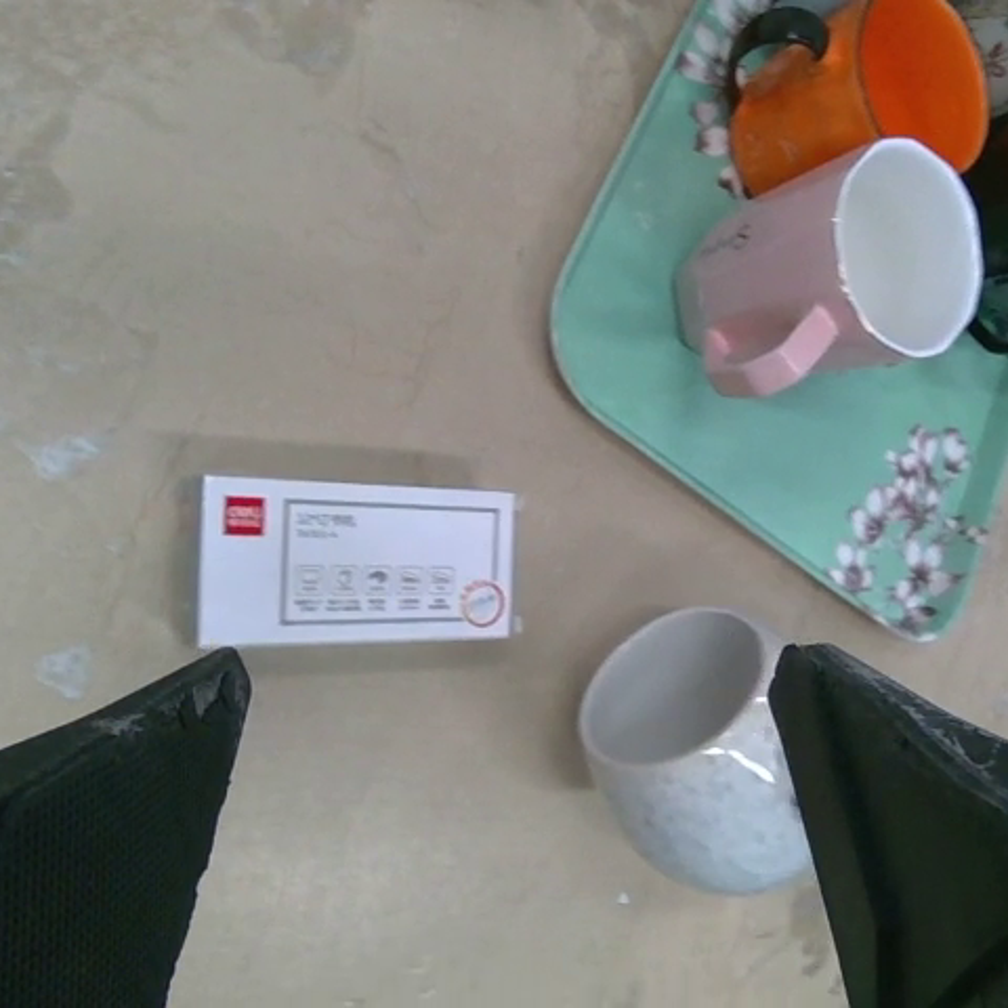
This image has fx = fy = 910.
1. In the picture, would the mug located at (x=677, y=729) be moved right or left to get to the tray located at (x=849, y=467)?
right
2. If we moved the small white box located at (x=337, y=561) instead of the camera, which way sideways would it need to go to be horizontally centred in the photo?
right
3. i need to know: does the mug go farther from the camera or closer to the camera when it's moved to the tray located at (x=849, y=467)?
farther
